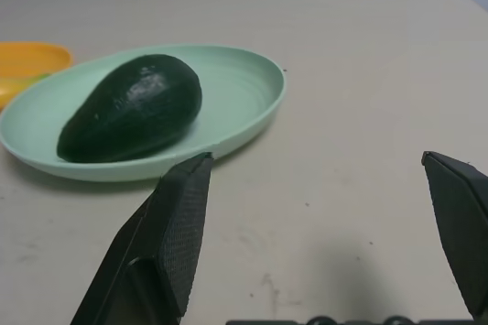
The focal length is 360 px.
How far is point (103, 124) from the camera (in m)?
0.193
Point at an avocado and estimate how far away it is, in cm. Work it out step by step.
Position in the image: (141, 109)
Edge pixels: (58, 145), (198, 80)
Size in the image = √((198 - 58)² + (145 - 80)²) = 154 px
Actual size ≈ 8.6 cm
Depth = focal length · actual size / size in the image = 360 · 8.6 / 154 = 20.1 cm
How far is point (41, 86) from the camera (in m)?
0.266
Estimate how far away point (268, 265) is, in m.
0.174
